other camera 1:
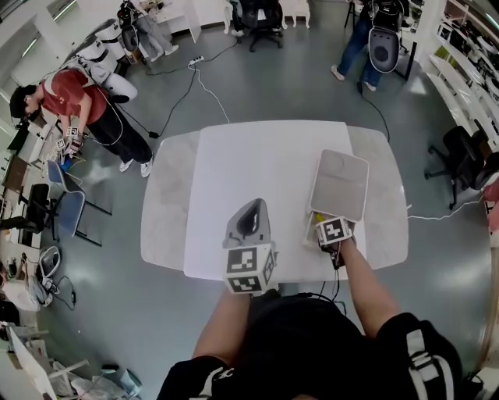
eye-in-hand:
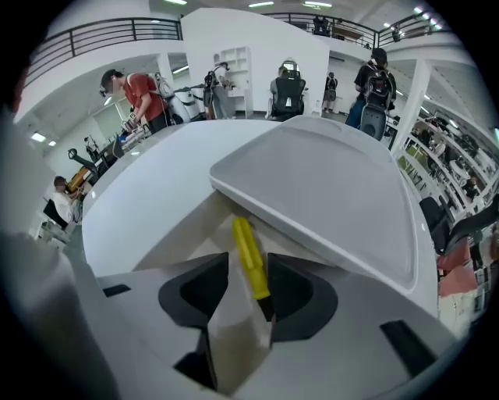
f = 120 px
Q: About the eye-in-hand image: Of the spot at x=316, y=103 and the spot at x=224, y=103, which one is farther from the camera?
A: the spot at x=224, y=103
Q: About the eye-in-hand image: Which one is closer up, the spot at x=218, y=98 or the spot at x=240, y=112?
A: the spot at x=218, y=98
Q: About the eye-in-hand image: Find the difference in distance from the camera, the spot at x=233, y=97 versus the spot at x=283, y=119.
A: approximately 41 cm
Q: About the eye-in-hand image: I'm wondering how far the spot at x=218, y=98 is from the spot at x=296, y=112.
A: approximately 179 cm
